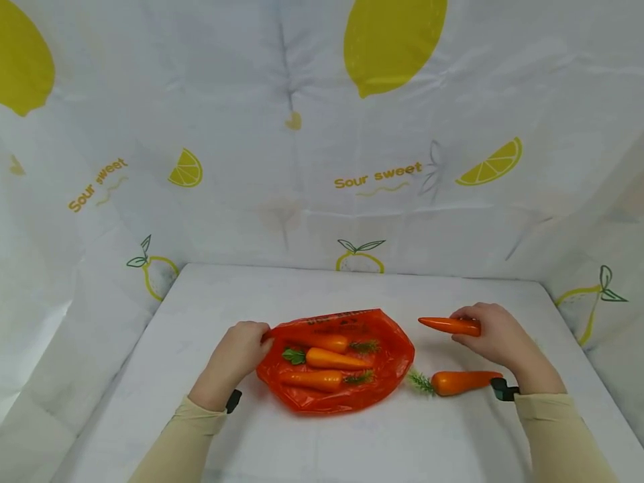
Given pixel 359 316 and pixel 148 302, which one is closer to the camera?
pixel 359 316

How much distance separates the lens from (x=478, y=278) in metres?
0.889

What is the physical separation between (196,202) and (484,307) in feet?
2.142

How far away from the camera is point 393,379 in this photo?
600 mm

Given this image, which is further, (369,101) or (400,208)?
(400,208)

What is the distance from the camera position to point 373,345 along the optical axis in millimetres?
688

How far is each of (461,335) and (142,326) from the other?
715 mm

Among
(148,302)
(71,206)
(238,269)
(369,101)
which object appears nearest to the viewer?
(369,101)

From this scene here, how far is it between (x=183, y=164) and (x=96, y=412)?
0.576 m

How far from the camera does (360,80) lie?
1.614 feet

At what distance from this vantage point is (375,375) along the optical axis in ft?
2.032

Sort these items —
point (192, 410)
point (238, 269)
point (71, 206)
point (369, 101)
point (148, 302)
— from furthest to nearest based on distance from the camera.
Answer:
point (238, 269)
point (148, 302)
point (71, 206)
point (369, 101)
point (192, 410)

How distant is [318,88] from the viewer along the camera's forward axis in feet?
1.670

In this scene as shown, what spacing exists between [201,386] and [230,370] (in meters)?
0.050

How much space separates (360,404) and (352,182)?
475 mm

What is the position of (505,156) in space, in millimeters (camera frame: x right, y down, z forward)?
(342, -176, 609)

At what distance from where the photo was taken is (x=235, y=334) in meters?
0.556

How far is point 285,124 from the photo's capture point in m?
0.554

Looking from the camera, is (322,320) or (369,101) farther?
(322,320)

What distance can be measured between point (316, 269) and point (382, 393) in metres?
0.395

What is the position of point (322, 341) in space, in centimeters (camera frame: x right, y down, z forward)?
(0.1, 24.6, 69.3)

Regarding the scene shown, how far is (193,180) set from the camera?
0.668 m

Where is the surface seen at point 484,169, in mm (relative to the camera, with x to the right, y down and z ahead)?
(314, -154, 629)
